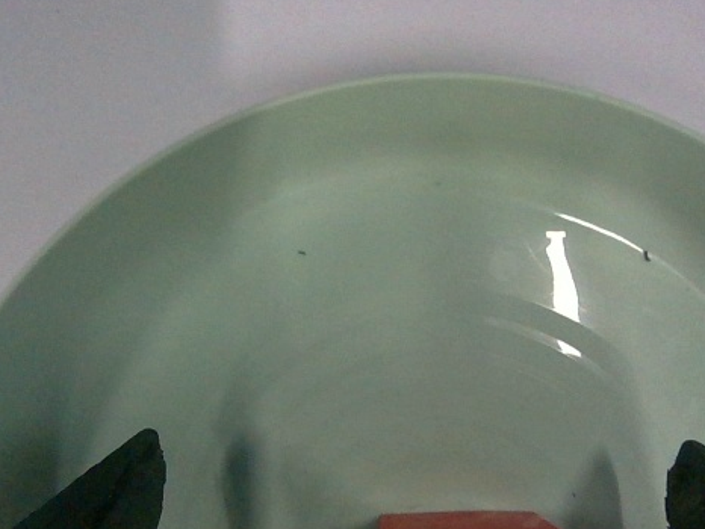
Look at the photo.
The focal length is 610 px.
- Tell which is farther away: the spot at (421,484) or the spot at (11,79).
= spot at (11,79)
- Tell which is farther away: the spot at (507,20) or the spot at (183,218).
= spot at (507,20)
- If you measured straight from the spot at (622,212) to the spot at (259,209) with a ruler, what would you get in cm? No need to be exact.
= 7
- How far does the spot at (627,43) lie from the point of view of this shot in cm? No need to be exact.
= 14
- Depth to the spot at (622,212), please. Give it in cm. No need to be exact.
= 12
- From this vantage point, how far off is the spot at (259,209) in cm? No need to be exact.
= 12
